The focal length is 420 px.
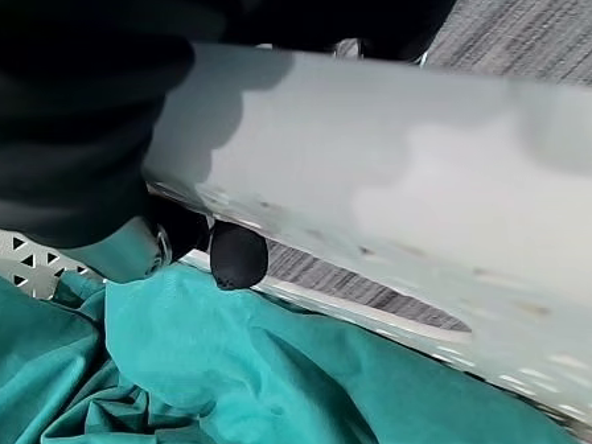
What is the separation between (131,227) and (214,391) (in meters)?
0.08

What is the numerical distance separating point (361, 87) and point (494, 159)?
19 millimetres

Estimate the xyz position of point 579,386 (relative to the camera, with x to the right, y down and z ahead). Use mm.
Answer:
(53, 31, 81)

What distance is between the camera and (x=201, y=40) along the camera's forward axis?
0.06 metres

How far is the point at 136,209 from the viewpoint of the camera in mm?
80

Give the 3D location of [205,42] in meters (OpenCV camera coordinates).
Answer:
(-0.014, -0.027, 0.065)

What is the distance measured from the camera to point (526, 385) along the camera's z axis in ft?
0.32

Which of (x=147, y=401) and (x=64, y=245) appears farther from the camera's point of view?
(x=147, y=401)

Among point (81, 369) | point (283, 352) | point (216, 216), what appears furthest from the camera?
point (81, 369)

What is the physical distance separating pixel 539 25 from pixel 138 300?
26.17 inches

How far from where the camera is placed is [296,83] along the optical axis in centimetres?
6.1

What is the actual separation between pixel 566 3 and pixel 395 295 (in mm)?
674

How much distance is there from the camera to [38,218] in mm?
67

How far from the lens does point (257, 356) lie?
128mm

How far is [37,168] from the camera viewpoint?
0.06 m

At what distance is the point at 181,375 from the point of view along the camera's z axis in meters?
0.14

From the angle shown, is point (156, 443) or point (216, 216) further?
point (156, 443)

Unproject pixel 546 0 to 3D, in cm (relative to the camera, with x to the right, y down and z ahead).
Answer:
(32.9, -29.1, 62.0)

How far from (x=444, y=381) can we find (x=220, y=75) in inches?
3.82

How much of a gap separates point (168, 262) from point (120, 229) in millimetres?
19

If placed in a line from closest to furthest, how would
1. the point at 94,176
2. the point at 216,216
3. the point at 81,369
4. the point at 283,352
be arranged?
1. the point at 94,176
2. the point at 216,216
3. the point at 283,352
4. the point at 81,369

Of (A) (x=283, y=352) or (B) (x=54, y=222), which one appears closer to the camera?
(B) (x=54, y=222)

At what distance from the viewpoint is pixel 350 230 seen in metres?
0.06
